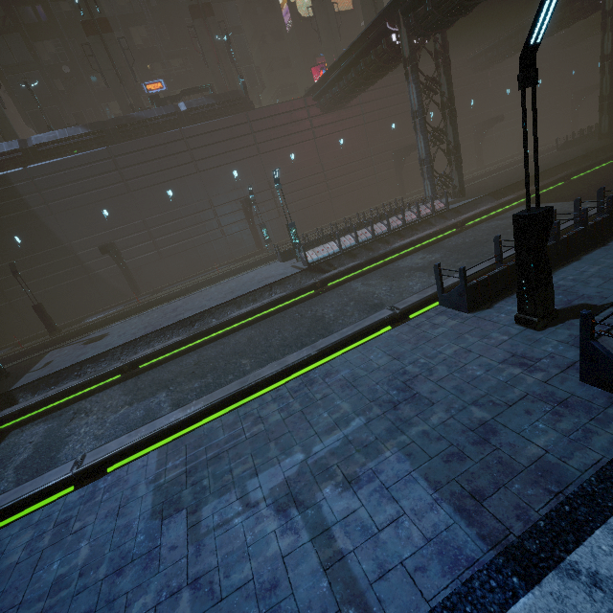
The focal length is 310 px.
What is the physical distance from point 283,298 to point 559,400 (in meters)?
12.4

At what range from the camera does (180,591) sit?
4.01 metres

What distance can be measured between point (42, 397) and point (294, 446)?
1305 centimetres

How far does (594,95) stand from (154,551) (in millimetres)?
67079

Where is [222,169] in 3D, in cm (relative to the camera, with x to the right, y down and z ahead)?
(-778, -1276, 2845)

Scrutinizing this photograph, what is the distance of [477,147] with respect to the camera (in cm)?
3781

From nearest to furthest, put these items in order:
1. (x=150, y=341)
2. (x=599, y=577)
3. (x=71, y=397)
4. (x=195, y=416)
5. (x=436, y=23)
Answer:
(x=599, y=577) → (x=195, y=416) → (x=71, y=397) → (x=150, y=341) → (x=436, y=23)

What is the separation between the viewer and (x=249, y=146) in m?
28.7

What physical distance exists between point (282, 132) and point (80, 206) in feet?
61.5

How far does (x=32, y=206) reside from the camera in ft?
78.7

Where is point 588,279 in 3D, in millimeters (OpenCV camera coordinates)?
(7176, -694, 7797)

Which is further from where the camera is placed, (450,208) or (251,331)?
(450,208)

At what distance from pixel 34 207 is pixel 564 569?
33685 mm

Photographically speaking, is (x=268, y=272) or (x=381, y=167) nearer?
(x=268, y=272)

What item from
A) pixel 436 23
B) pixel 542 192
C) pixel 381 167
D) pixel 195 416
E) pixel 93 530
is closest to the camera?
pixel 93 530

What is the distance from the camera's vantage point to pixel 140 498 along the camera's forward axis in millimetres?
5676

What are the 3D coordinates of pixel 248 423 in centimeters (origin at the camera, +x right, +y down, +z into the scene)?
(-126, 256, 668)

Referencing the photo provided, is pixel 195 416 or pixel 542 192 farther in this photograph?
pixel 542 192

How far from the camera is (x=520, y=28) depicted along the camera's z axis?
2928 cm

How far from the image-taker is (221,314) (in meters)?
16.4

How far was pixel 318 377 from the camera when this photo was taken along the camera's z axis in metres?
7.46

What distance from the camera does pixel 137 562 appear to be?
455 cm

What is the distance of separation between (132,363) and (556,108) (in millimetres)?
58020
